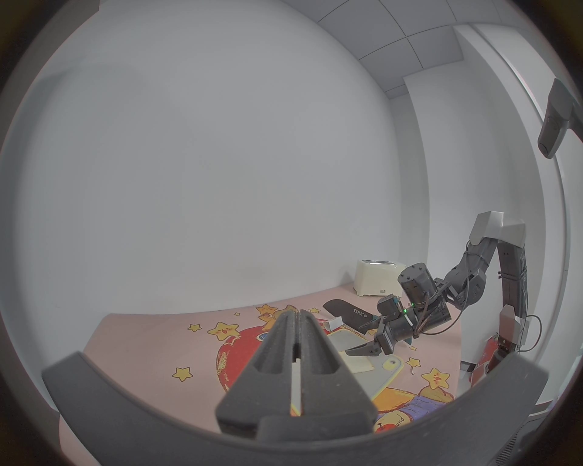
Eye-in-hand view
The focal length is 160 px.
<question>For this image, determine the depth of the spot at (354, 107).</question>
<answer>36.0 in</answer>
<question>Measured from the camera, is the spot at (202, 292) farther than the spot at (204, 329)?</question>
<answer>yes</answer>
<question>how far between the spot at (165, 306) and the spot at (202, 292)</question>
<answer>4.9 in</answer>
